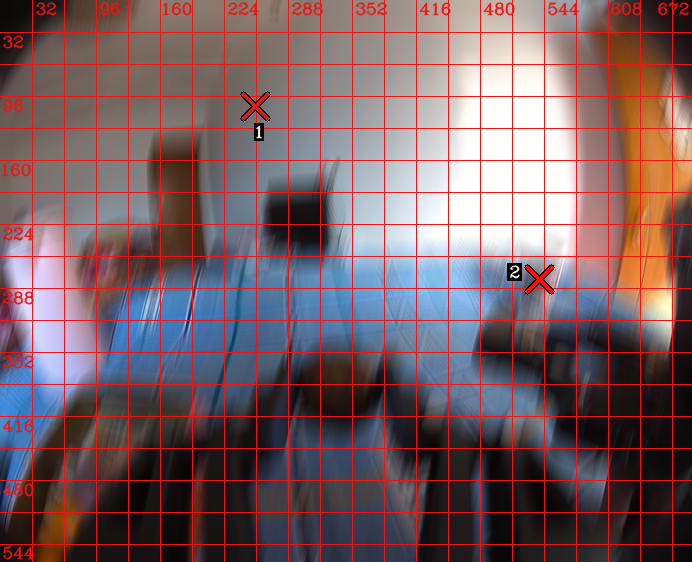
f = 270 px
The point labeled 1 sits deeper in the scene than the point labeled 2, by 176.4 cm.
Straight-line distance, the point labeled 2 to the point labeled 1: 286.7 cm.
